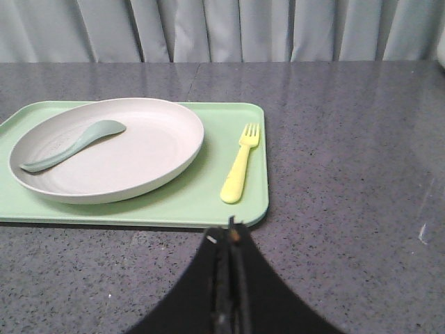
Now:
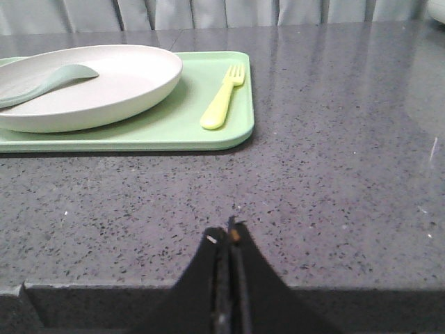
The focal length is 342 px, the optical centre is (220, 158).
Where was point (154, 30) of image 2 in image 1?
[172, 62]
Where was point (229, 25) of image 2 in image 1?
[244, 59]
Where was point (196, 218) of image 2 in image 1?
hidden
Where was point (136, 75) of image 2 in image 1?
[159, 128]
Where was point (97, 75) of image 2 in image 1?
[125, 129]
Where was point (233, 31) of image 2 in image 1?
[248, 68]
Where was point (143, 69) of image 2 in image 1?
[166, 121]
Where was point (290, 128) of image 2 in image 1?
[300, 203]
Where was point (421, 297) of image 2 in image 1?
out of view
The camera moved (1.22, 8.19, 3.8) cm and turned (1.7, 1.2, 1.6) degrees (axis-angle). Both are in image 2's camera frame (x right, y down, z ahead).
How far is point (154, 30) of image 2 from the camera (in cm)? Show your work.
In image 1: (172, 62)
Lens distortion: small
Corrected for the turn = (172, 62) rotated by (-1.7, -1.2, -1.6) degrees = (163, 74)
Shift in y = 74 − 30 = 44 px
Pixels from centre = 74 − 158 = -84 px
Depth = (focal length × move down − pixels from centre × move ahead) / shift = (342 × 8.19 − (-84) × 3.8) / 44 = (2800.98 − (-319.2)) / 44 = 3120.18 / 44 = 70.9 cm
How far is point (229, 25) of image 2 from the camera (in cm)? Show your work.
In image 1: (244, 59)
Lens distortion: small
Corrected for the turn = (244, 59) rotated by (-1.7, -1.2, -1.6) degrees = (234, 69)
Shift in y = 69 − 25 = 44 px
Pixels from centre = 69 − 158 = -89 px
Depth = (focal length × move down − pixels from centre × move ahead) / shift = (342 × 8.19 − (-89) × 3.8) / 44 = (2800.98 − (-338.2)) / 44 = 3139.18 / 44 = 71.3 cm
